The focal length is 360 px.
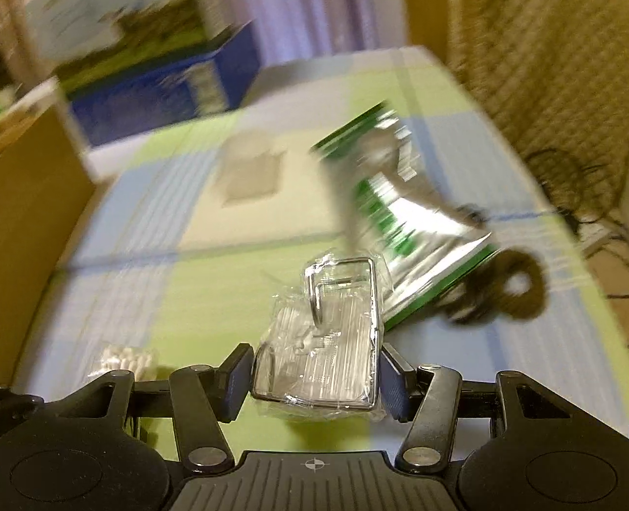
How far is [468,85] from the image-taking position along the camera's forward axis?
21.20 inches

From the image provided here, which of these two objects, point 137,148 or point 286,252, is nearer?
point 286,252

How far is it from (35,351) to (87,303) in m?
0.070

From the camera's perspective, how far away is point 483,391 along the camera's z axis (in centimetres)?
8.1

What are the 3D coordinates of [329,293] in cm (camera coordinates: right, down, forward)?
(0.6, 1.5, 14.7)

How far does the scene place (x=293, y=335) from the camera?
0.454 ft

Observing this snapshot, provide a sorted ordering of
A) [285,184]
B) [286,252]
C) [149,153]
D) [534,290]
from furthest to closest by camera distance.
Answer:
[149,153] → [285,184] → [286,252] → [534,290]

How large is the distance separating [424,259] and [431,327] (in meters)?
0.042

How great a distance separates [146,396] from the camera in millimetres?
81

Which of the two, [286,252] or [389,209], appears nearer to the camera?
[389,209]

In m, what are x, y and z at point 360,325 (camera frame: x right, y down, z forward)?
(0.017, 0.026, 0.134)

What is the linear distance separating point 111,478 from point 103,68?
54.9cm

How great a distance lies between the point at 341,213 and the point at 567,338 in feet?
0.627

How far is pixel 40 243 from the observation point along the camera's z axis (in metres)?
0.294

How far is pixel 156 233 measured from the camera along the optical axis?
1.044 feet

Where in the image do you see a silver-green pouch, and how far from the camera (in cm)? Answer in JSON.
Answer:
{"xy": [396, 204], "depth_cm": 22.6}

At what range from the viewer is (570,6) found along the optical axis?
39.2cm

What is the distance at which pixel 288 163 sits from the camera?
13.86 inches
